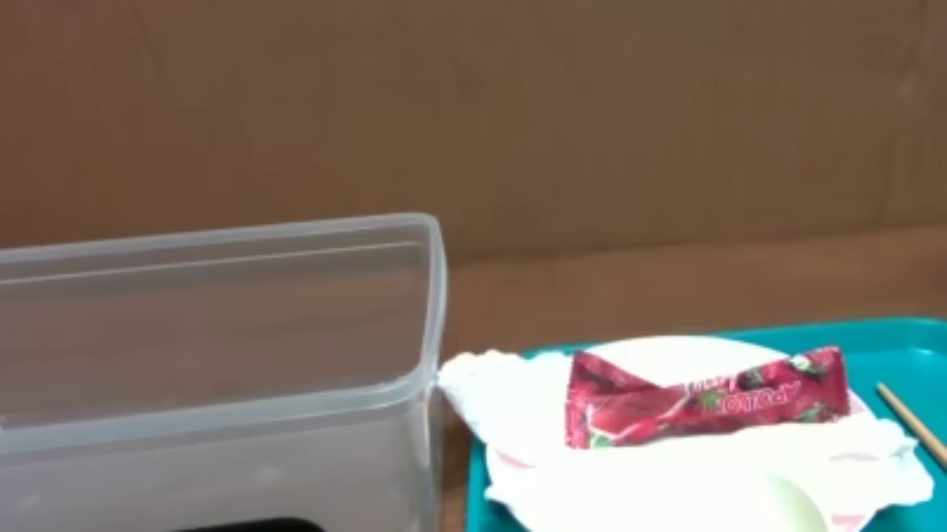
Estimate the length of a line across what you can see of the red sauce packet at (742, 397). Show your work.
Physical span ≈ 13.2 cm
Edge pixels: (567, 401), (846, 395)
Span in the image = √((846 - 567)² + (401 - 395)²) = 279 px
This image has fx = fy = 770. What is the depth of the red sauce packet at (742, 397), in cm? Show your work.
Distance = focal length · physical span / span in the image = 770 · 13.2 / 279 = 36.4 cm
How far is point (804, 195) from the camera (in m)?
0.619
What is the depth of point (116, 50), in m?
0.530
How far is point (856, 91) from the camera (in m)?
0.581
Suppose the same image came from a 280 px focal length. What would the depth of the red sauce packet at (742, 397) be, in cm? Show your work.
Distance = focal length · physical span / span in the image = 280 · 13.2 / 279 = 13.2 cm
